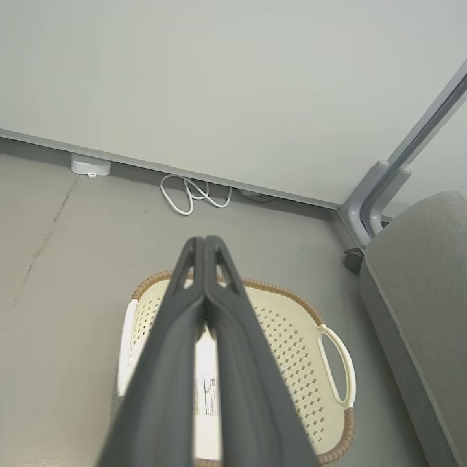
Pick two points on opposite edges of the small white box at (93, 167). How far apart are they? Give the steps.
True size ≈ 9.0 cm
Edge pixels: (71, 163), (109, 171)
Apparent size = √((109 - 71)² + (171 - 163)²) = 39 px
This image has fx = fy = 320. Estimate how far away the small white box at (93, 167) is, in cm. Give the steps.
Distance = focal length × true size / apparent size = 320 × 9.0 / 39 = 73.8 cm
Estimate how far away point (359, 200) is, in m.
0.899
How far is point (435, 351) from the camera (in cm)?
48.9
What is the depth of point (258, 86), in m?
0.659
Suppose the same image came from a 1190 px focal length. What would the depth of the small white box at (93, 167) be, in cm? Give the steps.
Distance = focal length × true size / apparent size = 1190 × 9.0 / 39 = 274.6 cm
